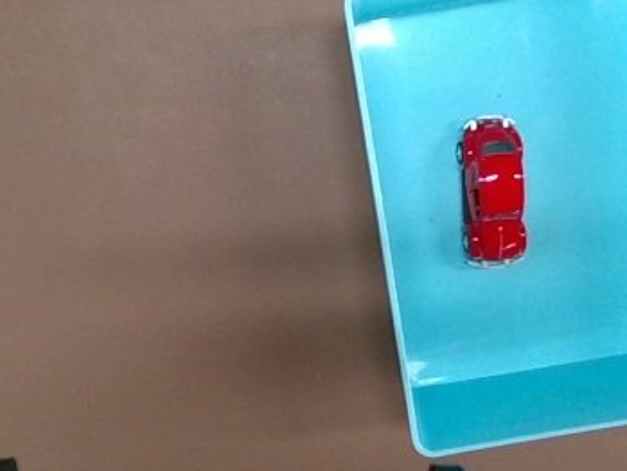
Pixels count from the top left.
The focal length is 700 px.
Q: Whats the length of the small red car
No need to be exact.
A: roughly 11 cm
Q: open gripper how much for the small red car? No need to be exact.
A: roughly 4 cm
